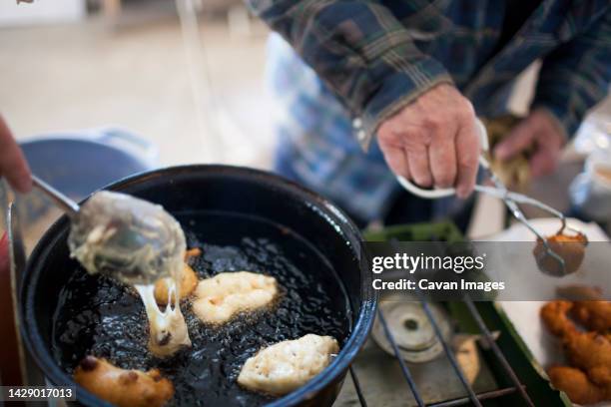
Tip to tip, the dough ball near 288,364 measures about 0.085m.
